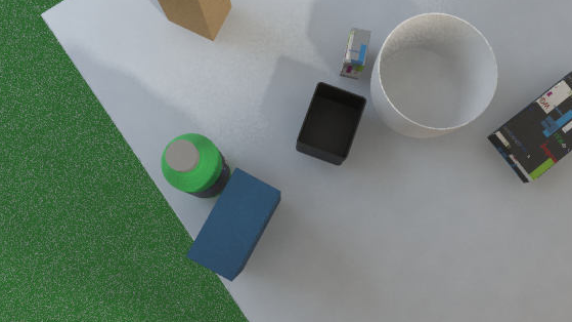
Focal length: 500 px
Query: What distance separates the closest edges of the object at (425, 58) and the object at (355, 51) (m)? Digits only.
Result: 0.01
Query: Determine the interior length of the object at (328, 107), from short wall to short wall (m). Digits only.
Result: 0.08
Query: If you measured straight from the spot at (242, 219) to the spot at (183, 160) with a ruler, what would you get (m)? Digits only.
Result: 0.08
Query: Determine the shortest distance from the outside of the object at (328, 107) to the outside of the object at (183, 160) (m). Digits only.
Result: 0.09
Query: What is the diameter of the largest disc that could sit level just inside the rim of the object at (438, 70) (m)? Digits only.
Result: 0.13
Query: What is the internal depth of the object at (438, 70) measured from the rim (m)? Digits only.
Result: 0.09
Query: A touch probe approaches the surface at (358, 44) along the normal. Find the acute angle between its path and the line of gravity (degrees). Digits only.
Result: 0
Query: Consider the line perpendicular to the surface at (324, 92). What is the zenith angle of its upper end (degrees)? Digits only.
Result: 89
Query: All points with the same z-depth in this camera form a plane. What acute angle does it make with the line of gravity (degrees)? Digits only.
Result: 82
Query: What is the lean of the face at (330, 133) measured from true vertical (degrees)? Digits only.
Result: 90
